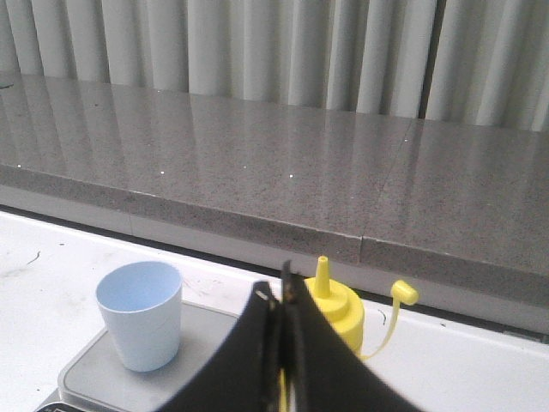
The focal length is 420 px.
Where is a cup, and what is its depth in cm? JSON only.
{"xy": [141, 313], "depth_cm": 35.6}
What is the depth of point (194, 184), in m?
0.66
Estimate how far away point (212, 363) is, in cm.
7.5
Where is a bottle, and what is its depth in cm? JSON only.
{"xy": [340, 305], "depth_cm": 28.6}
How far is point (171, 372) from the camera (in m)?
0.40
